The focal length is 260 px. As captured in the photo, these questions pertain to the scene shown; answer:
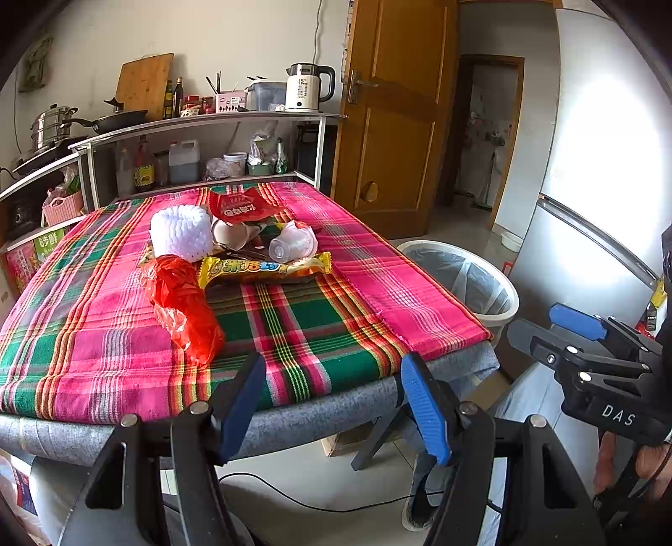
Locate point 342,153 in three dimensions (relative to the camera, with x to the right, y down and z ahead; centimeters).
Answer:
(5.2, -66.4, 114.5)

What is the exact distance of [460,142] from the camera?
245.5 centimetres

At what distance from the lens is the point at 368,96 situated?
1.006m

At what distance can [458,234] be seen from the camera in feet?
6.391

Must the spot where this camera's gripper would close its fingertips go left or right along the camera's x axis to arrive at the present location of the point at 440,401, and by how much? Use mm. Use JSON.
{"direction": "right", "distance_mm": 38}

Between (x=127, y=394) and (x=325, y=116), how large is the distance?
113.6 centimetres

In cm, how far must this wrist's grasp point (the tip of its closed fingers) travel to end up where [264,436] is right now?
7.0

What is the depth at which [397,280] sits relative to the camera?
284mm

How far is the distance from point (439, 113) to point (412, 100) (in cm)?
25.1

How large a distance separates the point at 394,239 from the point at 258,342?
1572mm

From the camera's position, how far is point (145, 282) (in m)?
0.177

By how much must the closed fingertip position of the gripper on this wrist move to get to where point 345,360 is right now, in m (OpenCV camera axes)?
(0.009, 0.015, 0.044)

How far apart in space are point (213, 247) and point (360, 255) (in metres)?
0.177

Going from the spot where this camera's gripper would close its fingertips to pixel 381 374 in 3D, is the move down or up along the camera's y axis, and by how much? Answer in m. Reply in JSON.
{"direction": "down", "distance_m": 0.026}

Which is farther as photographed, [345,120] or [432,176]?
[432,176]

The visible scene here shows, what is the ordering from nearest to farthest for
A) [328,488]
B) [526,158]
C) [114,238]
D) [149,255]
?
1. [149,255]
2. [114,238]
3. [328,488]
4. [526,158]

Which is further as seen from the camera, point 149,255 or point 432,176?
point 432,176

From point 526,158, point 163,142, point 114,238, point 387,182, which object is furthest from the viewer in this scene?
point 526,158

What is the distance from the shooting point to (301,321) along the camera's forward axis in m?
0.213

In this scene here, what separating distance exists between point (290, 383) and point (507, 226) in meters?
2.710

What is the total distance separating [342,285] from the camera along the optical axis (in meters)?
0.261

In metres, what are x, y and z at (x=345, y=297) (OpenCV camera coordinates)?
(0.012, 0.008, 0.247)

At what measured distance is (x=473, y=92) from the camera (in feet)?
7.203

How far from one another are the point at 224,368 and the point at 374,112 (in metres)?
1.342

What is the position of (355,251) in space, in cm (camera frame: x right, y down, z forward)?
(3.0, -4.8, 33.1)

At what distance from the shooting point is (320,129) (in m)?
0.963

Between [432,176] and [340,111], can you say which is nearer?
[340,111]
